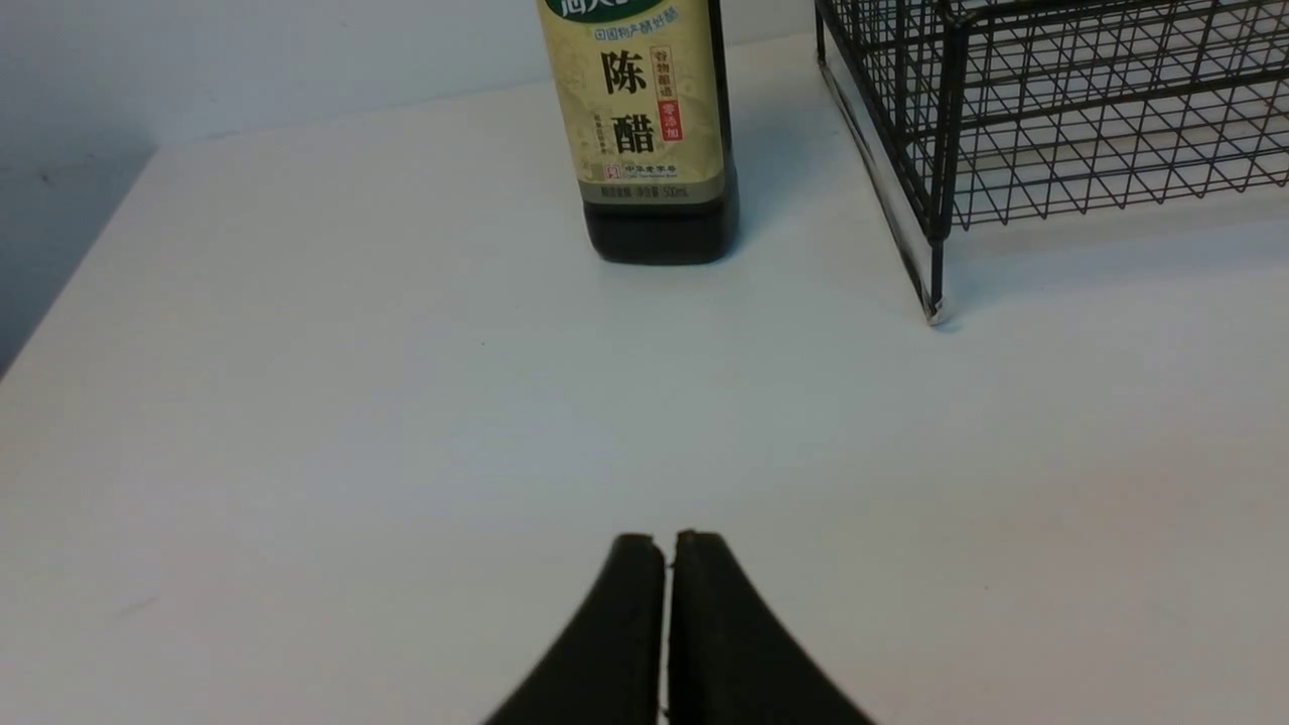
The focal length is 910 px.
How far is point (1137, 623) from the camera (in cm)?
23.8
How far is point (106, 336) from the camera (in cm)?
40.6
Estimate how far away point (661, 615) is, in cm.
9.6
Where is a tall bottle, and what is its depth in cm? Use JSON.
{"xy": [637, 48], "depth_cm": 30.8}
